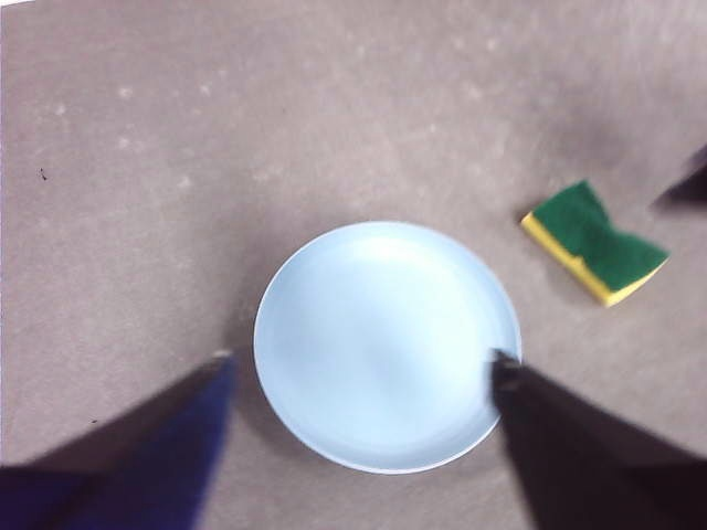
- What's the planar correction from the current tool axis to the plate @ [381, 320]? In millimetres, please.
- Right 16 millimetres, then down 113 millimetres
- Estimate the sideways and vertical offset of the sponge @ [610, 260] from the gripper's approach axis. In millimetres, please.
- Right 201 millimetres, then down 67 millimetres
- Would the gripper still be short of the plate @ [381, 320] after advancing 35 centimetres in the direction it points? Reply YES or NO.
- NO
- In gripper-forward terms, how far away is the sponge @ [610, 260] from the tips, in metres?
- About 0.269 metres
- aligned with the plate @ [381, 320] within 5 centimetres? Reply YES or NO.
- NO
